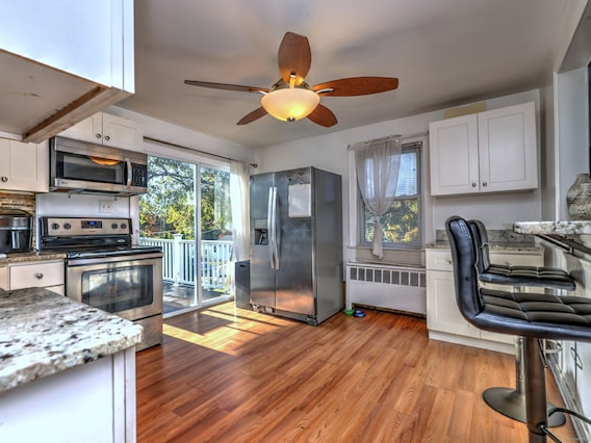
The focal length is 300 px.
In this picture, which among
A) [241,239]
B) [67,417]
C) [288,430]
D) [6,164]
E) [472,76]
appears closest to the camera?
[67,417]

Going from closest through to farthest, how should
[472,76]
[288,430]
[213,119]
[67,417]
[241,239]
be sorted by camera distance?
[67,417] < [288,430] < [472,76] < [213,119] < [241,239]

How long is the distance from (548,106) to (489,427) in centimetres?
250

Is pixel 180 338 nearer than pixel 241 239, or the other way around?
pixel 180 338

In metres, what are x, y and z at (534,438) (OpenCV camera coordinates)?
(0.80, 0.73, 1.05)

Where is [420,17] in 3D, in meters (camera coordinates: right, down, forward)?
(0.76, -1.24, 1.87)

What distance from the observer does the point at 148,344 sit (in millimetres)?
2596

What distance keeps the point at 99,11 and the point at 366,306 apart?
3705mm

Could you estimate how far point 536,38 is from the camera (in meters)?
2.12

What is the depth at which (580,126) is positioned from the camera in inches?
81.6

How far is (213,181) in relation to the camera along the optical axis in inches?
163

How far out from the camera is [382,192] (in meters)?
3.57

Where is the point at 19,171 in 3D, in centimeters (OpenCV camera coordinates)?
(-209, -38, 222)

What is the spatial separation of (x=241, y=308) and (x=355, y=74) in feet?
9.76

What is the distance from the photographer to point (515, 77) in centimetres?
267

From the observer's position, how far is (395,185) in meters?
3.54

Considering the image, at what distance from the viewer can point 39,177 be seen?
2314mm

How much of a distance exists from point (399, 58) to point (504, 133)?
4.05 feet

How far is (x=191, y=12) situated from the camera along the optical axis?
176cm

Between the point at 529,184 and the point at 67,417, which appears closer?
the point at 67,417

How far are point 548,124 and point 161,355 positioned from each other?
376cm

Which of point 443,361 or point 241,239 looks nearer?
point 443,361

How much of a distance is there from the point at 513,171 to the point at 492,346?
1.53 meters
